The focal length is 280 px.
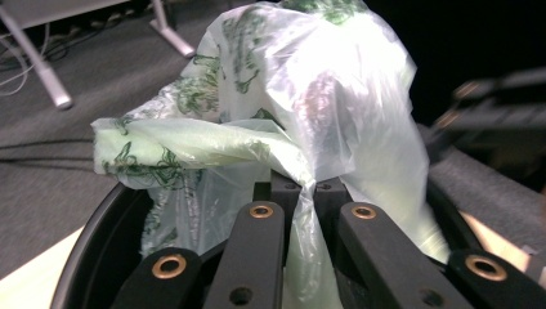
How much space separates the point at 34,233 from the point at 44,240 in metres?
0.053

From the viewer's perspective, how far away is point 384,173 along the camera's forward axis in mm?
147

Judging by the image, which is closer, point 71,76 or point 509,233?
point 509,233

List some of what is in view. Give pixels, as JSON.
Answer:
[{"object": "film", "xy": [303, 213]}]

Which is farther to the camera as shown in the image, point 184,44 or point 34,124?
point 184,44

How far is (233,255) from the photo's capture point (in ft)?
0.192

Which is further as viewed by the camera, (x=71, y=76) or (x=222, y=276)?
(x=71, y=76)

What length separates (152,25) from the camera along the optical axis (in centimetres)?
192.9

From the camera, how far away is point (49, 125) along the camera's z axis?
136.8 centimetres

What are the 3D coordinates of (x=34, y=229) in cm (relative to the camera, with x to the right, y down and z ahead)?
(-91.4, 28.8, 106.2)

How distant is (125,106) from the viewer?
1.477 meters

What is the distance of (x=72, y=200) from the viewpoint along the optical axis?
1.144 metres

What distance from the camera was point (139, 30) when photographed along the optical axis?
6.323ft

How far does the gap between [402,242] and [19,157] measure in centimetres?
166.0

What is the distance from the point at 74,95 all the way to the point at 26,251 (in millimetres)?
847

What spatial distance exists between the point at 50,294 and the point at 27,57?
1.802 m

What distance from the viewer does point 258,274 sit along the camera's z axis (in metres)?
0.053

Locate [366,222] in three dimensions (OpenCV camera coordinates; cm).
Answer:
(2.4, 1.7, 7.1)
